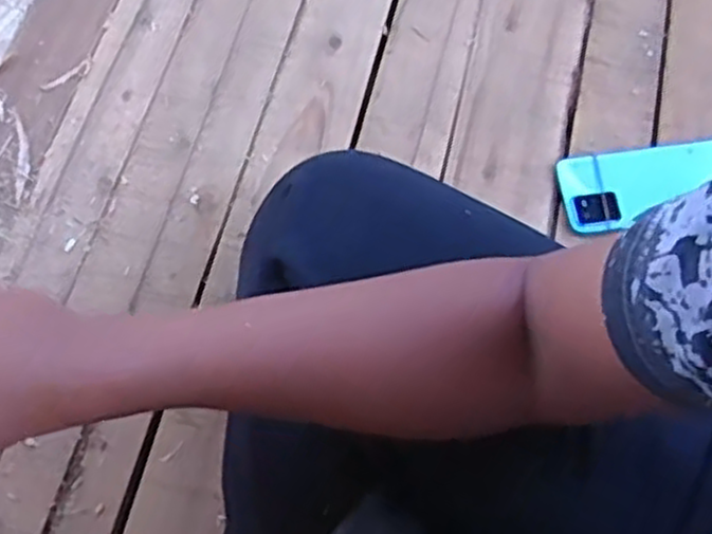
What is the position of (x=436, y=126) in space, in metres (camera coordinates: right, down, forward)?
(0.075, -0.131, 0.774)

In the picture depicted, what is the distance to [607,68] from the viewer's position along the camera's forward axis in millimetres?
806

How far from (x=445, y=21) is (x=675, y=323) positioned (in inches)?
21.71

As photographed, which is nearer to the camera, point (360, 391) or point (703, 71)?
point (360, 391)

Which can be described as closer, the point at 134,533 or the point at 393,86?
the point at 134,533

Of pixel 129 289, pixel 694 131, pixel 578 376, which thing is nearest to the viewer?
pixel 578 376

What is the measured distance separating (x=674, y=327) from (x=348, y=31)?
56.7cm

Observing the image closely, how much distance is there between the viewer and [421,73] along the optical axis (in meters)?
0.794

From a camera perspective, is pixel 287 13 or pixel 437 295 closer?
pixel 437 295

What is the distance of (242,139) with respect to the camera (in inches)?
29.95

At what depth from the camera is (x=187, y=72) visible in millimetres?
775

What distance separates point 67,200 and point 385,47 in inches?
13.24

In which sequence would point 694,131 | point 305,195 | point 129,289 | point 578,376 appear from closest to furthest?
point 578,376 → point 305,195 → point 129,289 → point 694,131

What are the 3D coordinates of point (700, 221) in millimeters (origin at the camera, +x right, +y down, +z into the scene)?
(132, -17, 321)

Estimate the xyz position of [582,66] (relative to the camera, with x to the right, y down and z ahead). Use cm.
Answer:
(21.7, -19.3, 80.2)

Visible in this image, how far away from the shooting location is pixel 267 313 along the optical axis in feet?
1.364

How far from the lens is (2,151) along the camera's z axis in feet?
2.425

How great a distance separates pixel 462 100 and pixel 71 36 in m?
0.381

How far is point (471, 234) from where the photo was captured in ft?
1.858

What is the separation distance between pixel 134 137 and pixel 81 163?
0.053 metres

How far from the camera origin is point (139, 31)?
2.638ft

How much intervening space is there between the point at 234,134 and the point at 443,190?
249 millimetres

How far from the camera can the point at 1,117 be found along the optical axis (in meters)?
0.755
